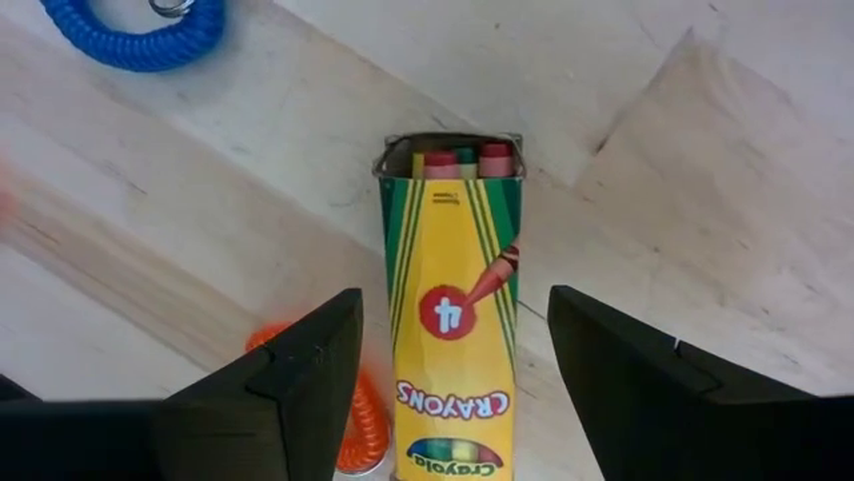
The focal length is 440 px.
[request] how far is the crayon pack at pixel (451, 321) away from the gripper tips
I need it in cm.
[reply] 0.5cm
